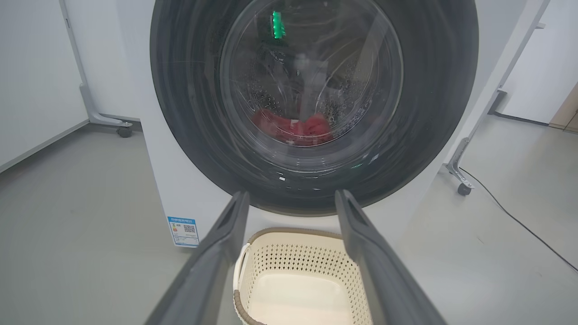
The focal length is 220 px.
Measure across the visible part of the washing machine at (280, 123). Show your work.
Physical size ≈ 50.1 cm
Endpoints: (142, 123), (458, 123)
Size in pixels = 458 − 142 = 316 px
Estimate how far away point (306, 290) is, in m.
0.509
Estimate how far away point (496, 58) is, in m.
0.313
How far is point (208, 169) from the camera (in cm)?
38.4
